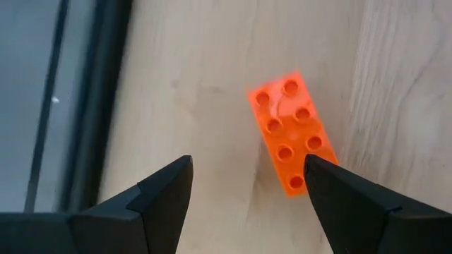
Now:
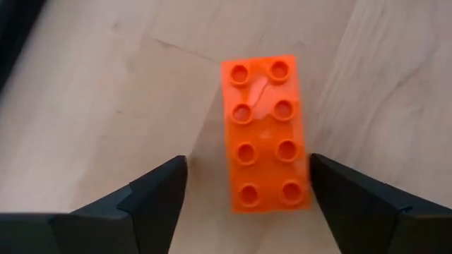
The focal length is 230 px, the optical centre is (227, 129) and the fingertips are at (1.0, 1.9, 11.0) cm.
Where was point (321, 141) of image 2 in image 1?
[359, 138]
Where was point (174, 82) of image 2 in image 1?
[229, 117]
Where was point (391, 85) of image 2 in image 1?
[409, 83]
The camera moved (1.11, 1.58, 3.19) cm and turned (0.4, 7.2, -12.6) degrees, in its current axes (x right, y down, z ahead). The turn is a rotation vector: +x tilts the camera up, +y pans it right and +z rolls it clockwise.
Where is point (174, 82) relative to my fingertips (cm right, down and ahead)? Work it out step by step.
In image 1: (229, 117)
Lens distortion: small
Without the rotation = (229, 117) rotated by (-0.4, -7.2, 12.6) degrees = (203, 116)
Disparity in y = 116 - 82 = 34 px
Pixels from centre = 116 - 129 = -13 px
Depth = (focal length × move down - pixels from centre × move ahead) / disparity = (230 × 1.58 - (-13) × 3.19) / 34 = (363.4 - (-41.47)) / 34 = 404.87 / 34 = 11.9 cm
Right of the camera = (x - centre x) × depth / focal length = (174 - 227) × 11.9 / 230 = -2.7 cm
Down from the camera = (y - centre y) × depth / focal length = (82 - 129) × 11.9 / 230 = -2.4 cm
From the fingertips = (right, down, depth) - fingertips = (-2.7, -2.4, 11.9) - (1.0, 1.9, 11.0) = (-3.7, -4.3, 0.9) cm
Would the fingertips close on that exact spot? no
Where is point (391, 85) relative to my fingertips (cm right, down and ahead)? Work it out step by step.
In image 1: (409, 83)
Lens distortion: small
Without the rotation = (409, 83) rotated by (-0.4, -7.2, 12.6) degrees = (371, 123)
Disparity in y = 123 - 85 = 38 px
Pixels from centre = 123 - 129 = -6 px
Depth = (focal length × move down - pixels from centre × move ahead) / disparity = (230 × 1.58 - (-6) × 3.19) / 38 = (363.4 - (-19.14)) / 38 = 382.54 / 38 = 10.1 cm
Right of the camera = (x - centre x) × depth / focal length = (391 - 227) × 10.1 / 230 = 7.2 cm
Down from the camera = (y - centre y) × depth / focal length = (85 - 129) × 10.1 / 230 = -1.9 cm
From the fingertips = (right, down, depth) - fingertips = (7.2, -1.9, 10.1) - (1.0, 1.9, 11.0) = (6.2, -3.8, -0.9) cm
Would the fingertips close on that exact spot? no
